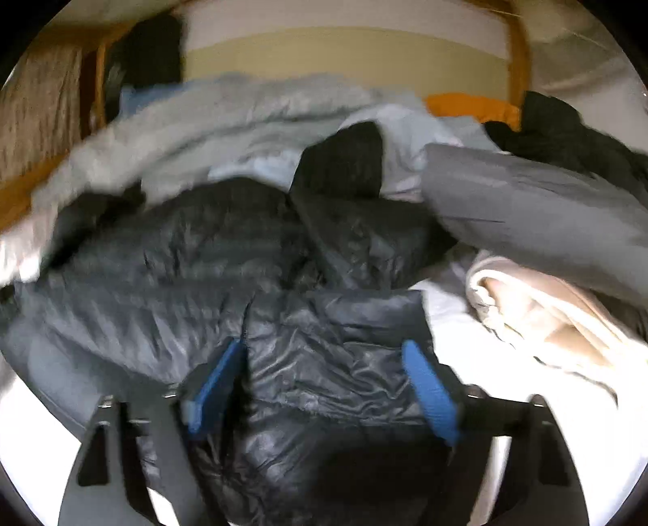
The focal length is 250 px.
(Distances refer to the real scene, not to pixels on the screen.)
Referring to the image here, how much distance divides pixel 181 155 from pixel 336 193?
463 mm

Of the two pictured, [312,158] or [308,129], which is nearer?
[312,158]

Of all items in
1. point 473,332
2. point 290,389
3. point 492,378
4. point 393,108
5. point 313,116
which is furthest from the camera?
point 313,116

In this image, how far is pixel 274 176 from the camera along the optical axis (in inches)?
17.61

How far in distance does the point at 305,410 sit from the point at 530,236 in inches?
6.74

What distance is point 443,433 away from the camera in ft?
0.214

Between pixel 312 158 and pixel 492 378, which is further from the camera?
pixel 312 158

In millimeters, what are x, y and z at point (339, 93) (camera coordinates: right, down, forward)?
(47, -487, 547)

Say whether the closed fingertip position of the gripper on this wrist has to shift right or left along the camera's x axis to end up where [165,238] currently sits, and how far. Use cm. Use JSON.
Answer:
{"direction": "left", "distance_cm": 18.6}

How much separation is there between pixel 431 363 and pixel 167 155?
71.0cm

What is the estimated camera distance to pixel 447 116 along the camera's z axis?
2.064 feet

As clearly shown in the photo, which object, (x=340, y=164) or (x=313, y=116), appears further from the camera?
(x=313, y=116)

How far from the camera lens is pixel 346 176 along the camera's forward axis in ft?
1.243

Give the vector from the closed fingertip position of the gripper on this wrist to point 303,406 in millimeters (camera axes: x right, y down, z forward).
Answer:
(-11, 31, -15)

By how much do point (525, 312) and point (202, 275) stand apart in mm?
303

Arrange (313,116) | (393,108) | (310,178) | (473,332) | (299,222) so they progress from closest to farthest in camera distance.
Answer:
(473,332) → (299,222) → (310,178) → (393,108) → (313,116)

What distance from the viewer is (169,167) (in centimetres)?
52.4

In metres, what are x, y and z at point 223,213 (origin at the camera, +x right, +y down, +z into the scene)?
(-0.125, -0.076, 0.291)

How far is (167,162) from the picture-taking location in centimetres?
52.4

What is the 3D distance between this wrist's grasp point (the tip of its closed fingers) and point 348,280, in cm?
6.1

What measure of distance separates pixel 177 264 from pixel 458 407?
0.275m

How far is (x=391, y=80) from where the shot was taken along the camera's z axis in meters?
0.747

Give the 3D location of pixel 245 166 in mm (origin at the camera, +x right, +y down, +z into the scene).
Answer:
(-160, -222, 465)

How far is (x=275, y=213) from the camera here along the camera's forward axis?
1.065ft

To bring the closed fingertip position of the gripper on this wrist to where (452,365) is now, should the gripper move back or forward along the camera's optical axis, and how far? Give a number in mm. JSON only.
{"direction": "forward", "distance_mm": 26}

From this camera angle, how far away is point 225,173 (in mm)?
479

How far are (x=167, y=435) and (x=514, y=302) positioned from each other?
23.3 cm
